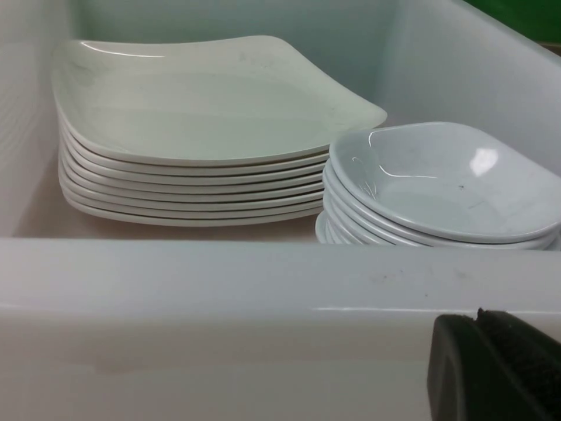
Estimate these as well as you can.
### how far the point at <388, 228> from the point at <110, 107>
(in cm)
Roughly 27.4 centimetres in a straight line.

### Checking: how far is the point at <388, 228> from my camera right now? (in cm)
I'd say 27.0 centimetres.

### which is nearer, the point at <190, 361> or the point at <558, 26>
Should be the point at <190, 361>.

### What's the range from the camera to the point at <205, 273>? (in cm)
That's 13.8 centimetres.

### What depth would a depth sensor at the camera report for the point at <110, 107>? (in cm)
43.7 centimetres from the camera.

### What depth would a depth sensor at the camera report for the point at <280, 35>? (in cm)
It's roughly 58.4 centimetres from the lens.

